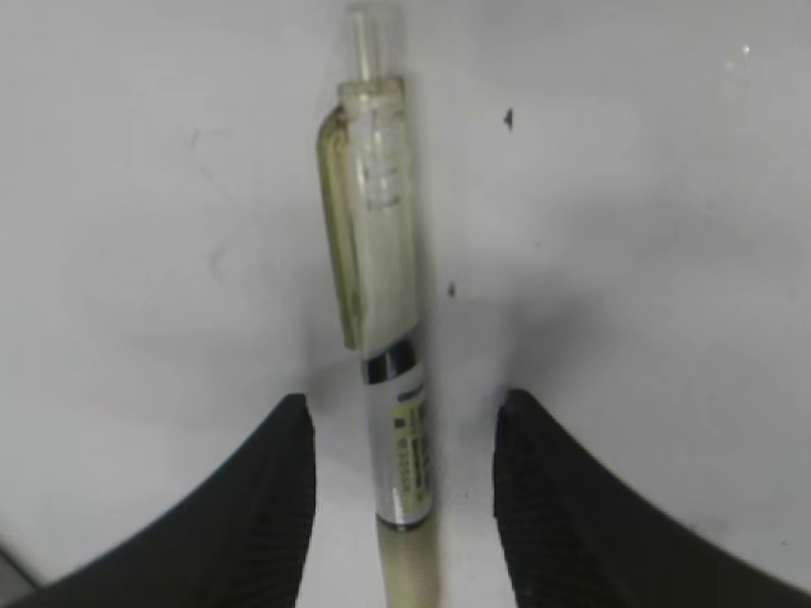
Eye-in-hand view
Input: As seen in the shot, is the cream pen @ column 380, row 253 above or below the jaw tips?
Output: Above
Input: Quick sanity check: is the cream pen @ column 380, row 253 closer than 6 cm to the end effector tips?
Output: Yes
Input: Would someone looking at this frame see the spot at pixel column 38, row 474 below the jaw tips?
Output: Yes
